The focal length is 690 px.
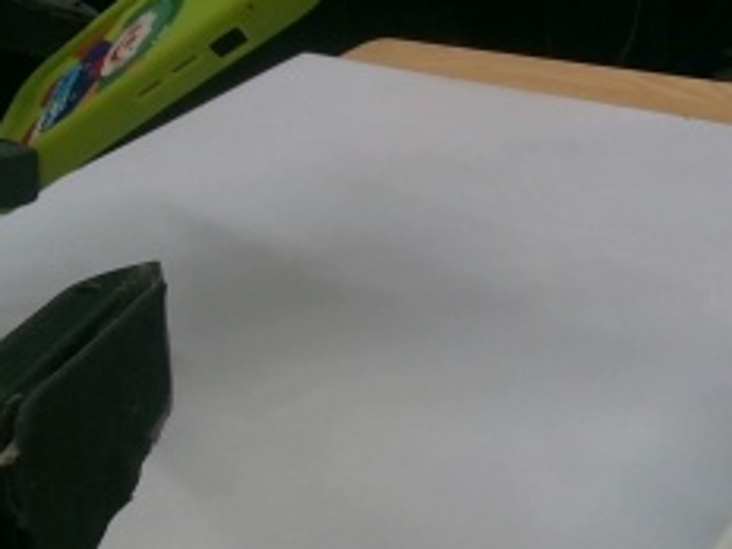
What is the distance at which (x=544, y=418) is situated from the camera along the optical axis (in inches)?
10.56

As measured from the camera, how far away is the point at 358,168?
18.43 inches

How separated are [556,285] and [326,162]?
214 mm

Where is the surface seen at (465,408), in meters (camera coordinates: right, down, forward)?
(0.041, 0.055, 0.281)

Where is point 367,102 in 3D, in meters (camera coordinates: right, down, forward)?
(0.002, -0.139, 0.552)

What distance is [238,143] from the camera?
54.3cm

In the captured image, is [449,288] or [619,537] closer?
[619,537]

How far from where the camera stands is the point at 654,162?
15.39 inches

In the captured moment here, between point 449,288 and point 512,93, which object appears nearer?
point 449,288

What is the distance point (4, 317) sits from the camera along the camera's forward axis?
0.419 metres

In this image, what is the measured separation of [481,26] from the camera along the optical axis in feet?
5.271

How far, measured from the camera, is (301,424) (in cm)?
29.5

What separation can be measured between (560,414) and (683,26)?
1651mm

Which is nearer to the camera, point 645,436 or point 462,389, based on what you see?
point 645,436

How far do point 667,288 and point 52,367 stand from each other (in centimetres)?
29.3

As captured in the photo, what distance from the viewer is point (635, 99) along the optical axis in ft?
1.638

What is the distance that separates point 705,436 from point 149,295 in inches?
8.86

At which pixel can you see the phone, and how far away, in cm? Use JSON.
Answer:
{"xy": [181, 11], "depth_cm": 21.0}
